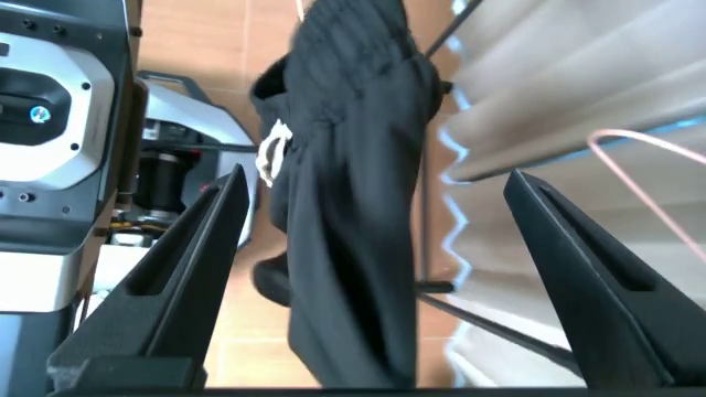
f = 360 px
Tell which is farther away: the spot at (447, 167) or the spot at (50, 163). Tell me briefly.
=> The spot at (447, 167), it's more distant.
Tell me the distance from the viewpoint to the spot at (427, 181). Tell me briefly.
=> I'd estimate 1317mm.
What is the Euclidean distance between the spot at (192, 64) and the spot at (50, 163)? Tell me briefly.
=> They're about 967mm apart.
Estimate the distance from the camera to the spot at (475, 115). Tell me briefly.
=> It's roughly 1173mm from the lens.
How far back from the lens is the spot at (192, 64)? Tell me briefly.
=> 1169mm.
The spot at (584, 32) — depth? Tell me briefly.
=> About 782mm.
